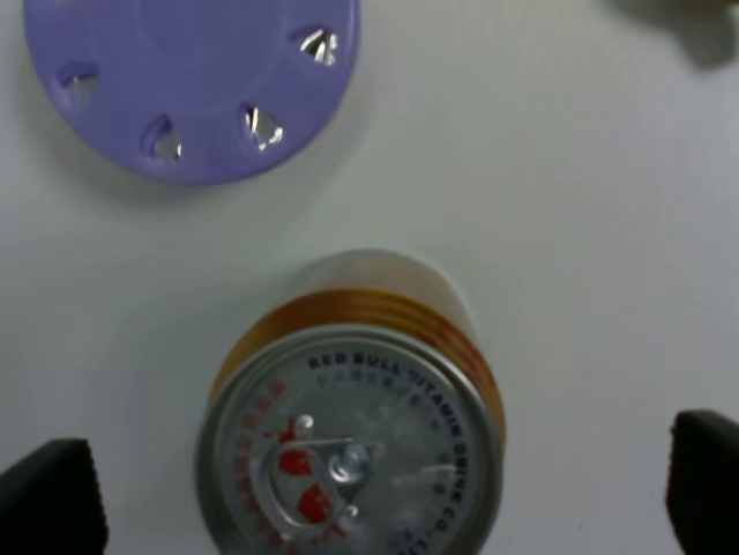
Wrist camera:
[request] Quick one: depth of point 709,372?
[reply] About 8.1 inches
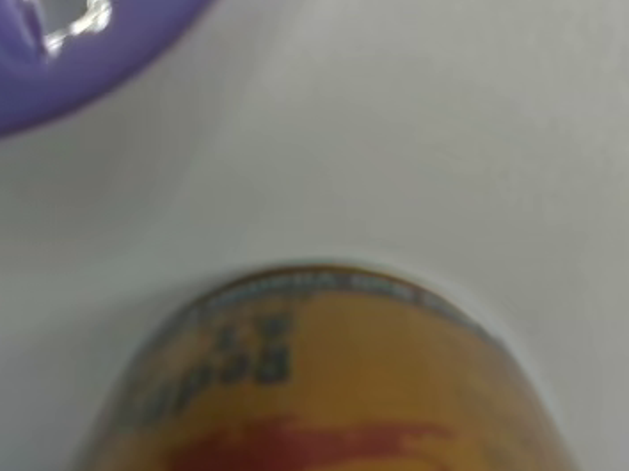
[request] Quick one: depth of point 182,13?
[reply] About 3.4 inches
